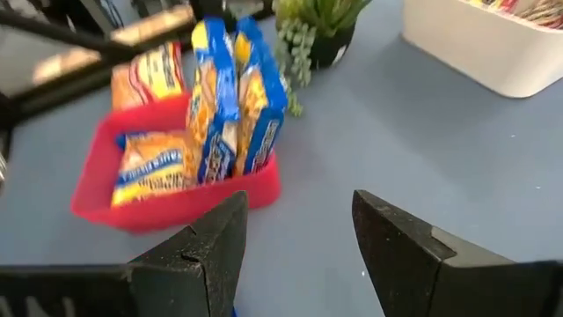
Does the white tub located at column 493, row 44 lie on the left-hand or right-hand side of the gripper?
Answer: Right!
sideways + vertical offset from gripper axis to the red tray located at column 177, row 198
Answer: Move 0.096 meters to the left and 0.061 meters down.
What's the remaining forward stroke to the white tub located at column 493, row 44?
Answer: Approximately 0.198 meters.
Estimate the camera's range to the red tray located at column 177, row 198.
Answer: Estimated at 0.238 meters.
